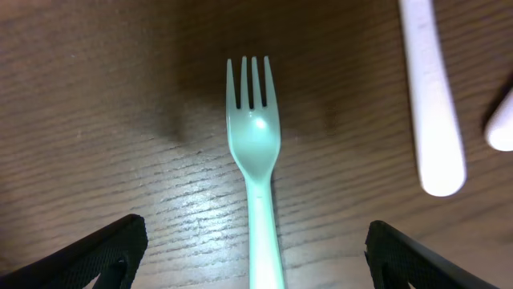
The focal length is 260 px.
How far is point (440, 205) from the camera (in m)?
0.144
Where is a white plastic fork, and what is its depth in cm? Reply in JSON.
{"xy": [252, 124], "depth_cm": 12.7}
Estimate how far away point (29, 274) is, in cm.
5.8
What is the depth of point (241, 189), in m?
0.140
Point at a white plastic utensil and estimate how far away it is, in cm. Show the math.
Pixel: (441, 156)
Edge pixels: (410, 99), (450, 95)
Size in pixels = √((450 − 410)² + (99 − 95)²) = 40 px
Real size ≈ 2.0 cm
Distance = focal length × real size / size in pixels = 260 × 2.0 / 40 = 13.0 cm
